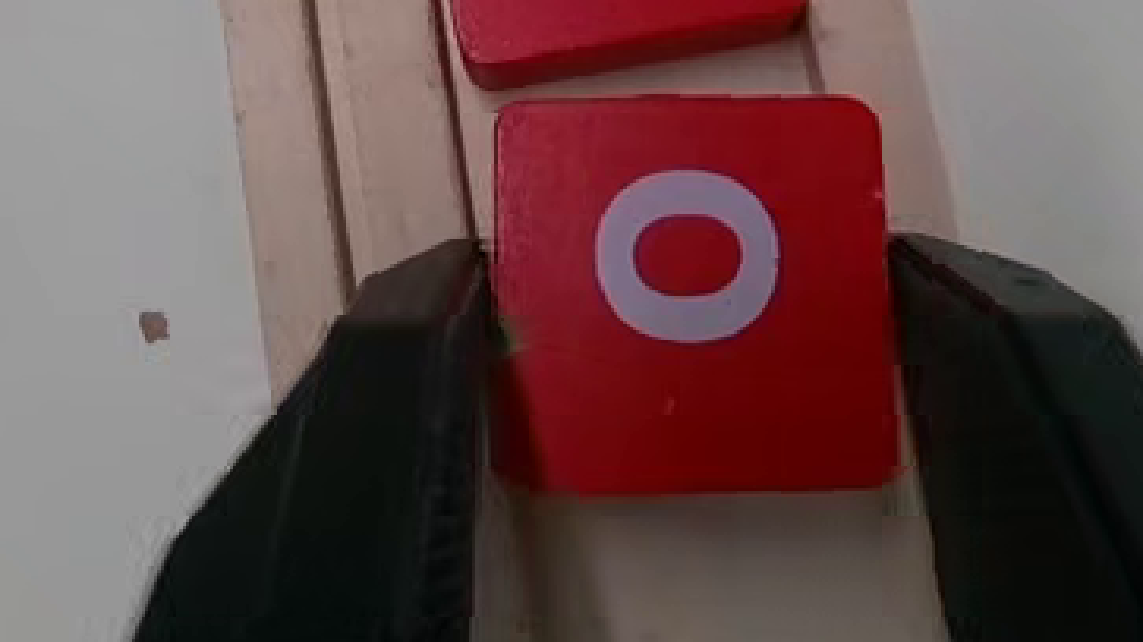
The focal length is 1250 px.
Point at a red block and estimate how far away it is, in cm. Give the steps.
Position in the image: (694, 306)
Edges: (697, 99), (697, 492)
Size in pixels = 492 - 99 = 393 px
Actual size: about 3.0 cm
Depth = focal length * actual size / size in pixels = 1250 * 3.0 / 393 = 9.5 cm
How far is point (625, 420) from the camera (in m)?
0.09
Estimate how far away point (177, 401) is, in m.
0.12
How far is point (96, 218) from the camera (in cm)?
12.4
